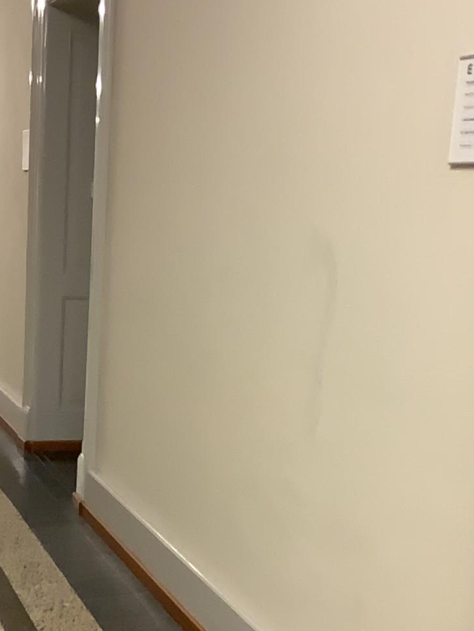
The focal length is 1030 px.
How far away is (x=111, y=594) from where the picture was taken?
366 cm

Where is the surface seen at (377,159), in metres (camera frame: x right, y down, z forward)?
(0.33, -0.37, 2.43)

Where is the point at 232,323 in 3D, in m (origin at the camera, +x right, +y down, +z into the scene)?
(-0.01, 0.03, 3.19)

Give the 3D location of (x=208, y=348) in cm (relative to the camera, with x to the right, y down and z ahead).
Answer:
(-9, 11, 336)

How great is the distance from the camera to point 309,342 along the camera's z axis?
2719 millimetres

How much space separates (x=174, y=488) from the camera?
362 cm

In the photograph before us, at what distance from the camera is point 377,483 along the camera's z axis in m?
2.39

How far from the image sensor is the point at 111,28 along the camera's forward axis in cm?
454

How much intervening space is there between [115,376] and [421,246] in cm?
222

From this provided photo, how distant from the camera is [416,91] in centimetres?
230

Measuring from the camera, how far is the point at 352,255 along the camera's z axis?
2525 mm

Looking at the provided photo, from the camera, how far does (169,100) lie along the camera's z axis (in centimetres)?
378

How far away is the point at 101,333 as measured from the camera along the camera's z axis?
14.3ft

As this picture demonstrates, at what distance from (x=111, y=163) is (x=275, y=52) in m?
1.65
